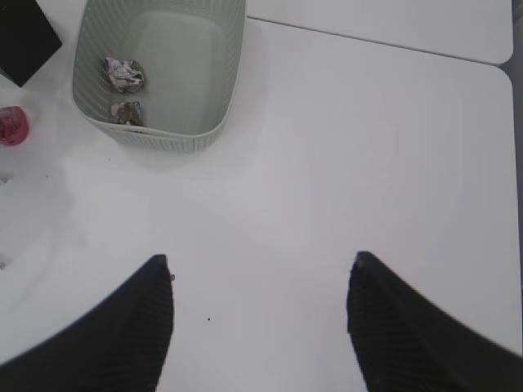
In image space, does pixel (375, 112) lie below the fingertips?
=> No.
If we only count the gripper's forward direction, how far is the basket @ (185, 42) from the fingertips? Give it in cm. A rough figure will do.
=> The approach-axis offset between the TCP and the basket @ (185, 42) is 43 centimetres.
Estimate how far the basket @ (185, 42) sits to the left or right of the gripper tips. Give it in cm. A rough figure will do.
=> To be in line with the basket @ (185, 42), the fingertips should slide 8 centimetres to the left.
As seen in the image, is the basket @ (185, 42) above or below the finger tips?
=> The basket @ (185, 42) appears above the finger tips in the image.
